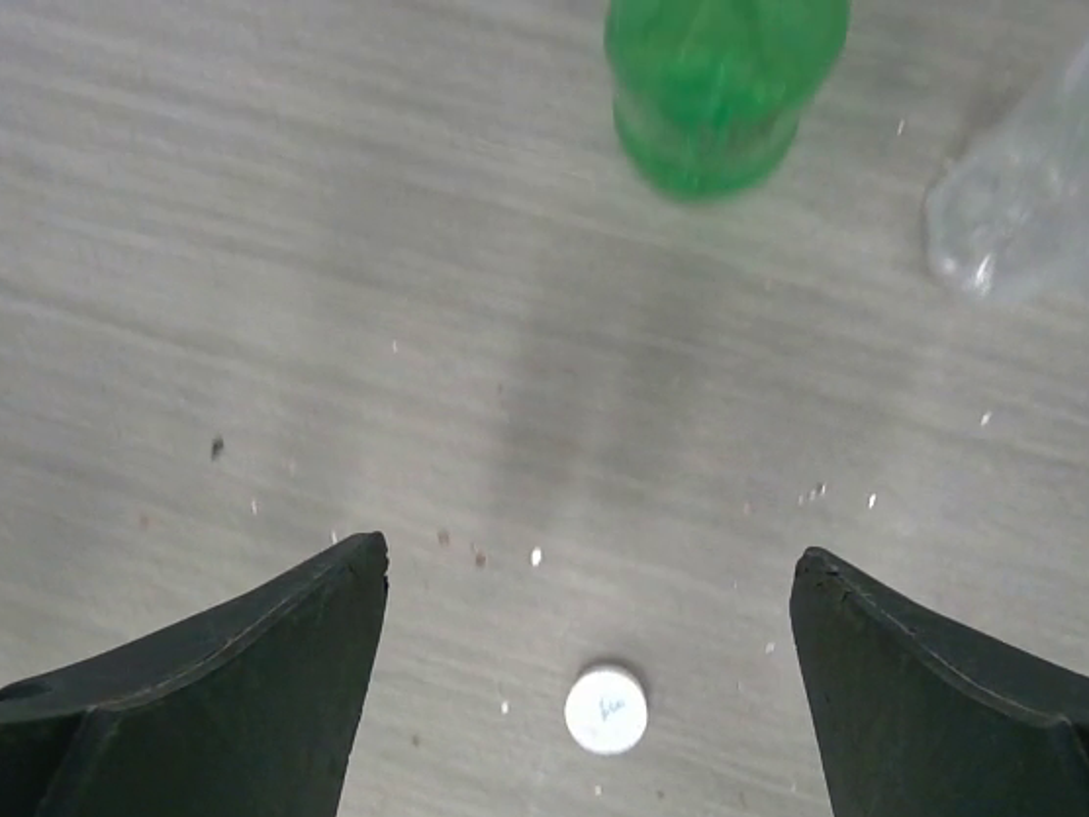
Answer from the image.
Prompt: With an aperture of 0.7 inches, is the gripper too narrow for the white cap at x=606, y=706?
Response: yes

Prompt: Along the camera's axes, how far is it from the green bottle at x=715, y=77 to the white cap at x=606, y=706 in each of left/right, up/down and forward/back?
Response: 0.9 inches left, then 7.0 inches down, then 4.7 inches forward

